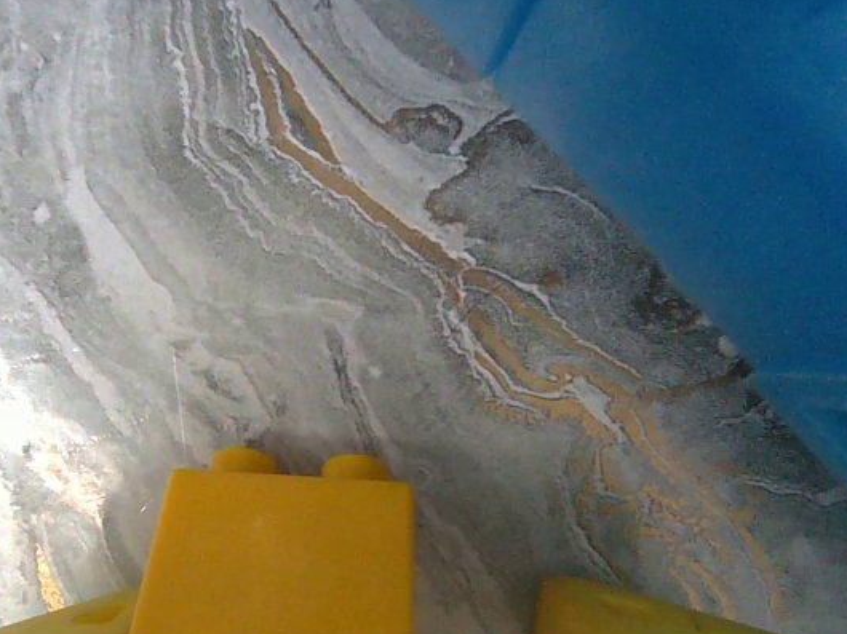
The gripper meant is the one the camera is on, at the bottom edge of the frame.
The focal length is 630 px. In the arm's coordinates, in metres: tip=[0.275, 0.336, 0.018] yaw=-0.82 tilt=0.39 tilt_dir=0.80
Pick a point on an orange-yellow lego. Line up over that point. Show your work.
Orange-yellow lego: at (267, 604)
Going straight down, the gripper lands at: (364, 610)
Gap right in the picture: about -0.010 m
Gap up in the picture: about 0.011 m
Picture right, in the arm's axes = (cos(yaw), sin(yaw)) = (cos(-0.82), sin(-0.82)) = (0.682, -0.731)
Picture up, in the arm's axes = (-sin(yaw), cos(yaw)) = (0.731, 0.682)
Move = gap right * picture right + gap up * picture up = -0.010 * (0.682, -0.731) + 0.011 * (0.731, 0.682) = (0.001, 0.015) m
Target = tip + move = (0.275, 0.336) + (0.001, 0.015) = (0.276, 0.351) m
Distance to move = sqrt(0.001^2 + 0.015^2) = 0.015 m
Lined up before moving (within 0.02 m)? 0.015 < 0.02, so yes
